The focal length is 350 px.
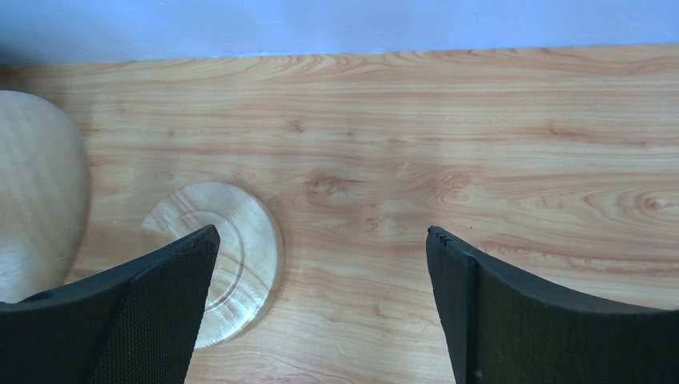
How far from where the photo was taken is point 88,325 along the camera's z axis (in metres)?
0.071

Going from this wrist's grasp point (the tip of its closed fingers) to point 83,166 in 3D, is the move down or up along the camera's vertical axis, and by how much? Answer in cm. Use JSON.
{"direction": "up", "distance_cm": 2.9}

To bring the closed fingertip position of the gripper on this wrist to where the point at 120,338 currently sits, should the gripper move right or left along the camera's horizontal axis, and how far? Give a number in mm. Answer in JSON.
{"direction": "left", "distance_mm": 46}

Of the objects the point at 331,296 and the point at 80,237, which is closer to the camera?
the point at 80,237

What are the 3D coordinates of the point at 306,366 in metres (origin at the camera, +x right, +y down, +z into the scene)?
(-0.026, 0.153, 0.297)

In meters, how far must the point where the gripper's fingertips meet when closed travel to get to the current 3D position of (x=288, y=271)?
0.186

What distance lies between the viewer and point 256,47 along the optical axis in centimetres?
37.9

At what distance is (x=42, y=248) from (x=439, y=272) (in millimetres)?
148

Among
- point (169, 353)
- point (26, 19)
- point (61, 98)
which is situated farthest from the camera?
point (61, 98)

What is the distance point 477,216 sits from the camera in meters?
0.303

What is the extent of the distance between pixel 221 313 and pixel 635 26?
438 millimetres

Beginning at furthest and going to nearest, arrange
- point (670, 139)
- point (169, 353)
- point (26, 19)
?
point (26, 19) → point (670, 139) → point (169, 353)

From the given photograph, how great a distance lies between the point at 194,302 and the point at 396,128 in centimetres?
26.3

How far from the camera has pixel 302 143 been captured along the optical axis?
1.163 feet

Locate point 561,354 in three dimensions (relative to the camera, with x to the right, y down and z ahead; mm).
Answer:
(41, 30, 61)

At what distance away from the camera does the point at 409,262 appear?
30.4cm

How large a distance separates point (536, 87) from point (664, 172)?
0.123 m

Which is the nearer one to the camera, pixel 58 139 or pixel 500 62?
pixel 58 139

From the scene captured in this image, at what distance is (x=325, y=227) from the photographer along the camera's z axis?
327 mm

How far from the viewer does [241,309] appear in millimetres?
299

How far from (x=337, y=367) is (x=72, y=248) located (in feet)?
0.754

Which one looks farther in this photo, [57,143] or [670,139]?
[670,139]

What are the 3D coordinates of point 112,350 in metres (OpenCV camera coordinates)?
(-0.052, 0.037, 0.079)

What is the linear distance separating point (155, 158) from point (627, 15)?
0.471 m

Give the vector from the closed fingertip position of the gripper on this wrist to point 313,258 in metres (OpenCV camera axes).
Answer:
(-0.015, 0.044, 0.172)

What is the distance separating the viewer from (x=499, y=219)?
299 millimetres

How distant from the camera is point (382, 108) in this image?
1.140 feet
